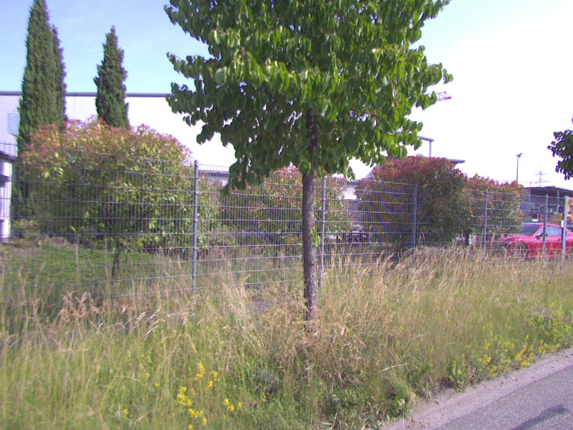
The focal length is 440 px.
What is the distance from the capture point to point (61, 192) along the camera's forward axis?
619 centimetres

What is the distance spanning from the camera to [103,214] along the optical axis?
6.44m

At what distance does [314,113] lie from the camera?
385 cm

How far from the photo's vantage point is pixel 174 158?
21.5 ft

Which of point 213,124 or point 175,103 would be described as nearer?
point 175,103

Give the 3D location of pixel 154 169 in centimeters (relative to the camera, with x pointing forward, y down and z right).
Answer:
(621, -61, -185)

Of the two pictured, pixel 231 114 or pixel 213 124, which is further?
pixel 213 124

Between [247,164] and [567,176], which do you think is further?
[567,176]

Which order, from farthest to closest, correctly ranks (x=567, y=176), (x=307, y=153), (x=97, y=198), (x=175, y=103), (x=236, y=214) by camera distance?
(x=567, y=176) → (x=236, y=214) → (x=97, y=198) → (x=307, y=153) → (x=175, y=103)

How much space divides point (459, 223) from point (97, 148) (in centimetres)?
778

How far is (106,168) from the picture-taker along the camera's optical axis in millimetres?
6499

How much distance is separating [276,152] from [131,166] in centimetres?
299

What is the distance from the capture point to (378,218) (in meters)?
10.4

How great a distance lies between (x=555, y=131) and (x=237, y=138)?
8.39m

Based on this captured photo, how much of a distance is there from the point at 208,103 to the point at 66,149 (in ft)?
11.6

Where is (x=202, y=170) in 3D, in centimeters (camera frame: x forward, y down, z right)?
(685, -66, -130)

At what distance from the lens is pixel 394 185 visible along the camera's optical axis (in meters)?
9.73

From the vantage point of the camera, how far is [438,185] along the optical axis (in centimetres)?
966

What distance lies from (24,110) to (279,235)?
9788 millimetres

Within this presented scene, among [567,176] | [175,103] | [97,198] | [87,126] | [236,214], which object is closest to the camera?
[175,103]

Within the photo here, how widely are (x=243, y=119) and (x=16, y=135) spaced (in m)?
12.4

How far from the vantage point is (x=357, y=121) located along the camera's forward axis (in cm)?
430

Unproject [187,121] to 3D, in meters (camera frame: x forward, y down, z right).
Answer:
(4.16, -0.84, -0.93)
